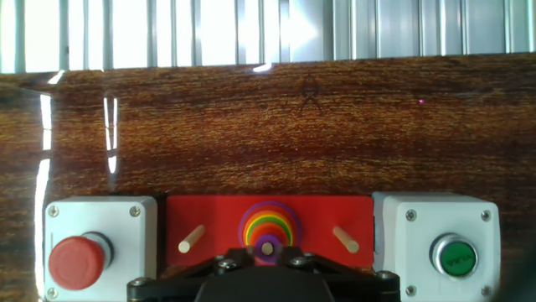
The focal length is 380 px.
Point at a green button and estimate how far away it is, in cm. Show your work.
Position in the image: (458, 255)
Edge pixels: (440, 259), (476, 259)
Apparent span = 476 - 440 = 36 px
Physical span ≈ 2.4 cm
Distance from the camera = focal length × physical span / apparent span = 380 × 2.4 / 36 = 25.3 cm
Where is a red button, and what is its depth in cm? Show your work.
Position in the image: (77, 255)
Edge pixels: (48, 262), (103, 262)
Apparent span = 103 - 48 = 55 px
Physical span ≈ 3.3 cm
Distance from the camera = focal length × physical span / apparent span = 380 × 3.3 / 55 = 22.8 cm
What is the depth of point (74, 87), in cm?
34.0
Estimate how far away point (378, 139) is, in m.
0.339
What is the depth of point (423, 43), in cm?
34.2
